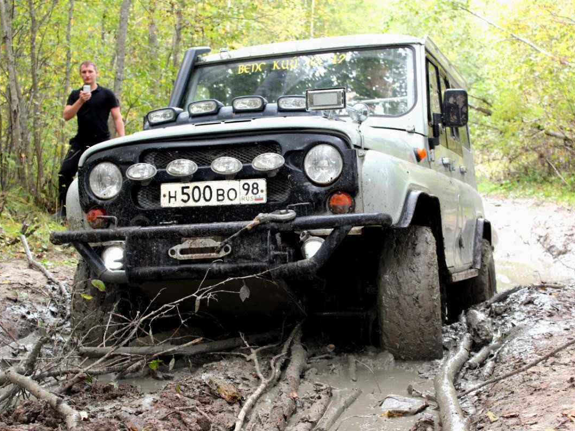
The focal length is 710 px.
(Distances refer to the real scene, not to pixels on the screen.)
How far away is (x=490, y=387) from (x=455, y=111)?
6.50 ft

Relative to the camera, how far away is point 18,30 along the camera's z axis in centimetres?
956

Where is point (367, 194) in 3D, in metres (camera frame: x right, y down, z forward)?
(0.38, -0.10, 3.38)

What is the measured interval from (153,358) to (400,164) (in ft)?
5.22

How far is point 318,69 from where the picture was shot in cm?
473

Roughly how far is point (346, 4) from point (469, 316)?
1469 inches

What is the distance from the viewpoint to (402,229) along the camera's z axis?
12.1ft

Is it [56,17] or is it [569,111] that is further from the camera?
[569,111]

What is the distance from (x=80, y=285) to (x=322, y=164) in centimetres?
156

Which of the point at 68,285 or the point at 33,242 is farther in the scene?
the point at 33,242

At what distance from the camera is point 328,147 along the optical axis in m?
3.41

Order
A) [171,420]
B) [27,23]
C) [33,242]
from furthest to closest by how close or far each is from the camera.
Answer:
1. [27,23]
2. [33,242]
3. [171,420]

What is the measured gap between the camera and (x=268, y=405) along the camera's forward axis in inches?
115

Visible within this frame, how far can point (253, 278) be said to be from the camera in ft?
11.4

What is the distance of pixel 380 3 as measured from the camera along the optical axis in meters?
51.3

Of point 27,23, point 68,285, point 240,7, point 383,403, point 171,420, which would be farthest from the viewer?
point 240,7

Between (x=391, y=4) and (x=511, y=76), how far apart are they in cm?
443

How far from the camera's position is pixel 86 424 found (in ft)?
8.33

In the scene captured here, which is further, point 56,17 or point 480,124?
point 480,124

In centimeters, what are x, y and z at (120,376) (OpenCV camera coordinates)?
(-82, 79, 352)

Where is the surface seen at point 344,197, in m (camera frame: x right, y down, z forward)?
(0.27, -0.08, 3.38)

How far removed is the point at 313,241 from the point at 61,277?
3031 mm

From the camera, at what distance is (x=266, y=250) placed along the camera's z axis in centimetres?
331
